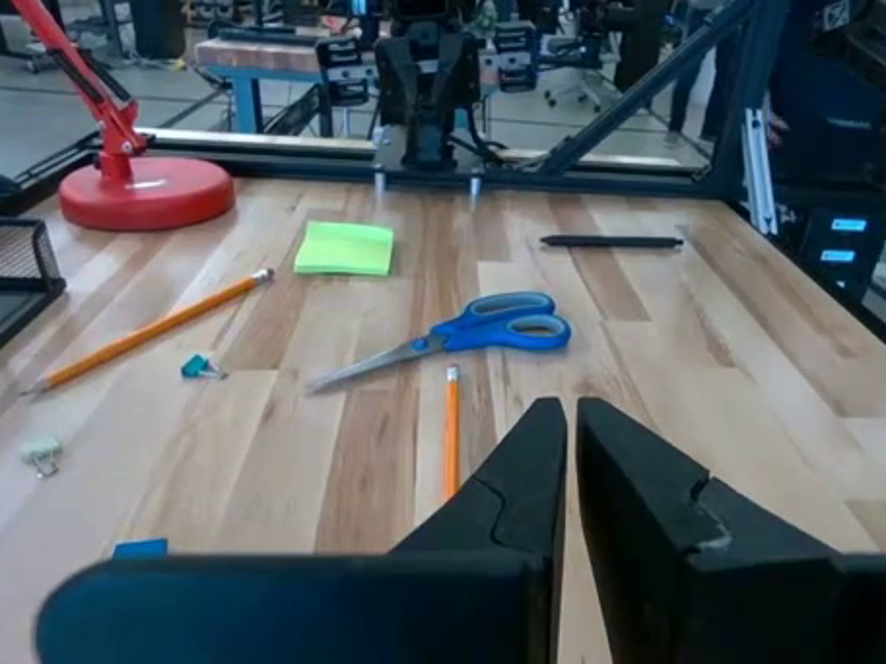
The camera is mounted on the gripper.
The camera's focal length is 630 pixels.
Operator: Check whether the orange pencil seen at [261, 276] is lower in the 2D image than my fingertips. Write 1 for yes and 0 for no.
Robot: 0.
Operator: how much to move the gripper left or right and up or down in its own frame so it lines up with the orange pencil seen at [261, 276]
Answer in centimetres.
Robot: The gripper should go 21.5 cm left and 7.9 cm down.
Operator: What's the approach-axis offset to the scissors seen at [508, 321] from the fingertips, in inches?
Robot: 12.9 in.
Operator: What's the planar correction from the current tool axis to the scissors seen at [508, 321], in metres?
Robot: The alignment correction needed for the scissors seen at [508, 321] in the gripper's own frame is 0.022 m left and 0.099 m down.
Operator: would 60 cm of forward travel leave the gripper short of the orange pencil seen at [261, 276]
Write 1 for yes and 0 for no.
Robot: 0
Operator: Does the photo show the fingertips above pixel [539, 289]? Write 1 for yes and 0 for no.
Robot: 0.
